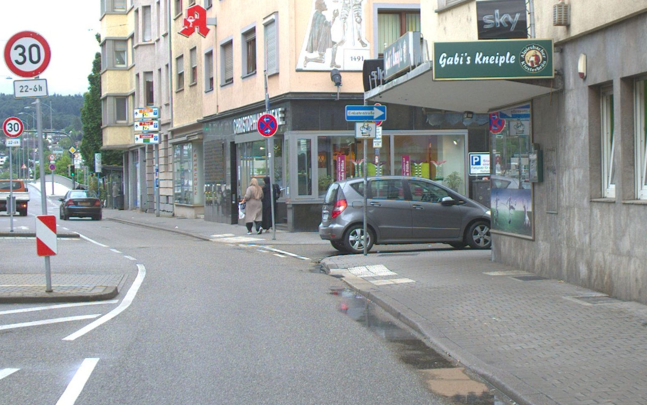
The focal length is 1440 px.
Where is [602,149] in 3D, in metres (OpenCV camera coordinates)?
(3.40, -0.65, 17.54)

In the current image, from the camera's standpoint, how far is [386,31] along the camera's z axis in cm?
4016

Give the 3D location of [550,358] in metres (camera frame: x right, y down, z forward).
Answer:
(1.93, 1.32, 12.25)

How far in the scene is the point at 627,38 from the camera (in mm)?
16331

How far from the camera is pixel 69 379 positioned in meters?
11.3

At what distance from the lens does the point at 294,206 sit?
139 feet

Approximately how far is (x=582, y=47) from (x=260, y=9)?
28.0m

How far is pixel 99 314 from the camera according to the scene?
1632 cm

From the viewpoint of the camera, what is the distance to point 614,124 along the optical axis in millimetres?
17567

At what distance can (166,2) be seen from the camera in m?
69.7

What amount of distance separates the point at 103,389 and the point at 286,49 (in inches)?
1236

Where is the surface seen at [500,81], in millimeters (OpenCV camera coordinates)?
(2293, -1554, 18613)

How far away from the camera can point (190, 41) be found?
62229mm

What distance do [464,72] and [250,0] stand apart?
2916 centimetres

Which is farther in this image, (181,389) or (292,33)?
(292,33)

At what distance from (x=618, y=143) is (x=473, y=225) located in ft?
40.2

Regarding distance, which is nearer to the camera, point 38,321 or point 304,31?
point 38,321

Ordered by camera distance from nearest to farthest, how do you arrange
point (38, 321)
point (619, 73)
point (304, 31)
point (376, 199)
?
point (38, 321), point (619, 73), point (376, 199), point (304, 31)

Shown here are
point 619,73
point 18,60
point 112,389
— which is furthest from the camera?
point 18,60

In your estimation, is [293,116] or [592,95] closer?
[592,95]

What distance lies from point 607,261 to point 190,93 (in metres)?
45.9

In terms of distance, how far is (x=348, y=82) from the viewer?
39376 millimetres

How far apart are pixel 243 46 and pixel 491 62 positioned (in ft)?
104
